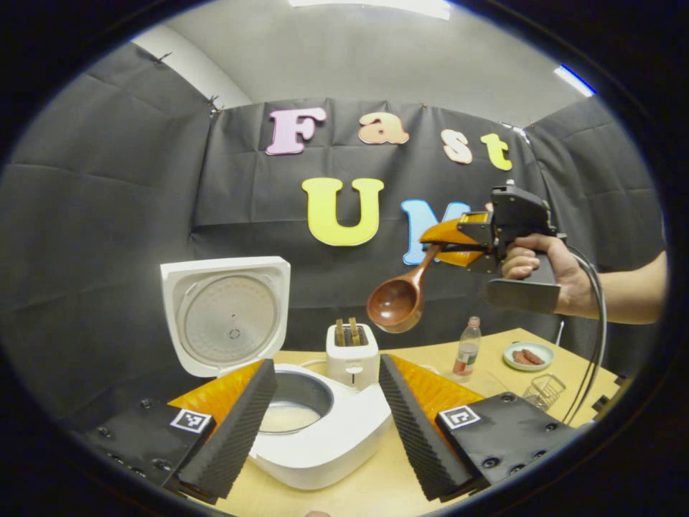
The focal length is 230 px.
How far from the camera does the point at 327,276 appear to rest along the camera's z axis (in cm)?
95.0

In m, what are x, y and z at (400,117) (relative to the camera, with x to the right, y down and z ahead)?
(0.313, -0.835, 0.964)

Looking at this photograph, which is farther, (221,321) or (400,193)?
(400,193)

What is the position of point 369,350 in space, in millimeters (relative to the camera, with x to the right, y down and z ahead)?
(66, 260, 528)

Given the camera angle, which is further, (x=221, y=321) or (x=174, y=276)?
(x=221, y=321)

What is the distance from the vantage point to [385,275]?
0.967 m

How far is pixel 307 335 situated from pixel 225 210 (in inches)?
29.01

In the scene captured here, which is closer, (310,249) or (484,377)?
(484,377)

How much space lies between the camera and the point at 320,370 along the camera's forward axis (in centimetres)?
69.2

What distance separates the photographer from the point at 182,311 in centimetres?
28.1

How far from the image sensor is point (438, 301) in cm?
95.3

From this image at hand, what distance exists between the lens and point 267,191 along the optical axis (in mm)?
923

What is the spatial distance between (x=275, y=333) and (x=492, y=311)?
1054 mm

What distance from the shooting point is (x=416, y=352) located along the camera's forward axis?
0.781 metres

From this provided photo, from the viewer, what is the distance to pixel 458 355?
21.51 inches

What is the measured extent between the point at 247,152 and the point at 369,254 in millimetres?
787

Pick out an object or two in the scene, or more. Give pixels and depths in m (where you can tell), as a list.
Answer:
- small plate [528,355]
- white rice cooker [329,445]
- wooden spoon [395,301]
- wire basket [542,391]
- white toaster [352,351]: 0.528 m
- inner pot [293,413]: 0.412 m

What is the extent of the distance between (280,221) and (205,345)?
698 millimetres
